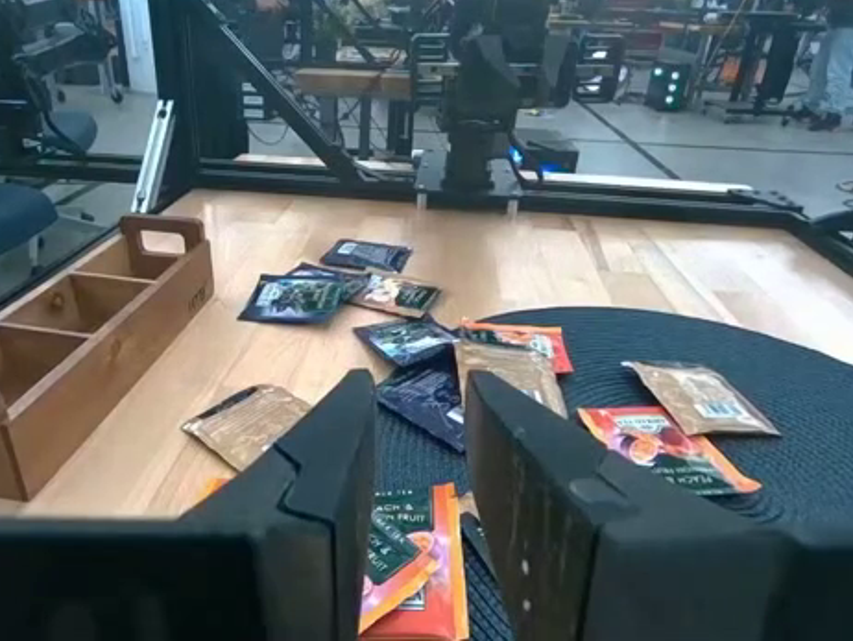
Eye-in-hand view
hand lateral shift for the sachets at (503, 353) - Right 3.5 in.
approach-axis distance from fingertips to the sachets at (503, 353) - 10.5 in.
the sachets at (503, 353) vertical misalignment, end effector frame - Down 4.5 in.
